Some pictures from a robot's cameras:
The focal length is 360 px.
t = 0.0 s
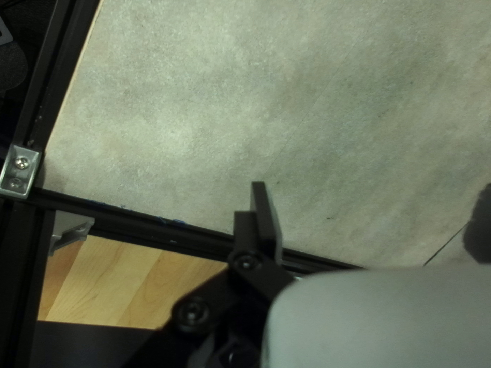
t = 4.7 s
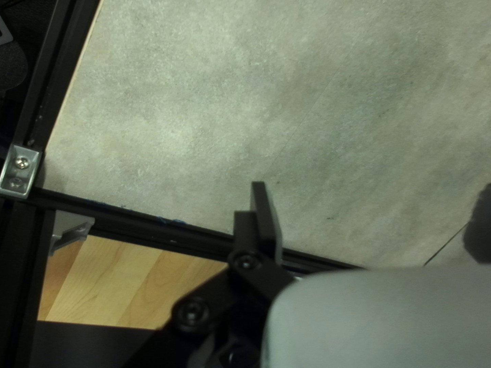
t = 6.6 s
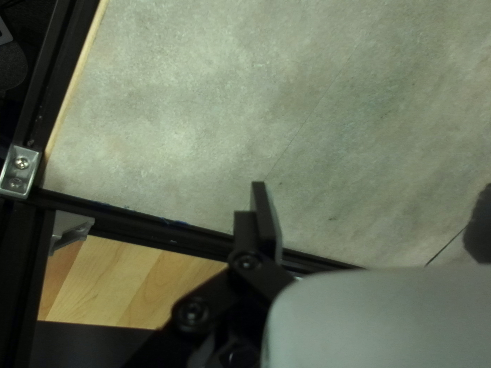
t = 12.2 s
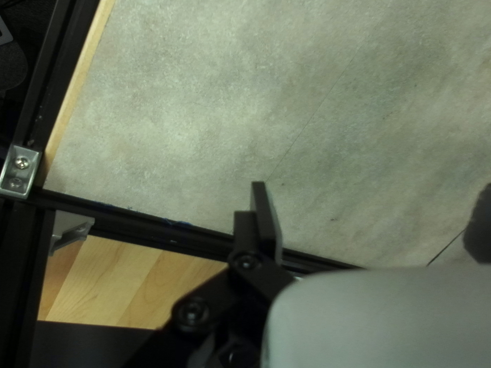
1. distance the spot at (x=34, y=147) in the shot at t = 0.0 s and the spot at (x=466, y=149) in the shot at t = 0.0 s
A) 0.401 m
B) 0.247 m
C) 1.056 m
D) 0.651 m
A
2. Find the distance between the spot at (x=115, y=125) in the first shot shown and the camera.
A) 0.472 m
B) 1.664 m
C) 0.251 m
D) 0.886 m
C
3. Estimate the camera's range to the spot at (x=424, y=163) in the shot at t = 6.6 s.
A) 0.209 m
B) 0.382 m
B
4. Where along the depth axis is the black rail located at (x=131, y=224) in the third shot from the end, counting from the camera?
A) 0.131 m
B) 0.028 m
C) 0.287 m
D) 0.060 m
C
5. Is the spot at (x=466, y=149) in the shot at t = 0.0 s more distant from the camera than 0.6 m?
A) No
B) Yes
A
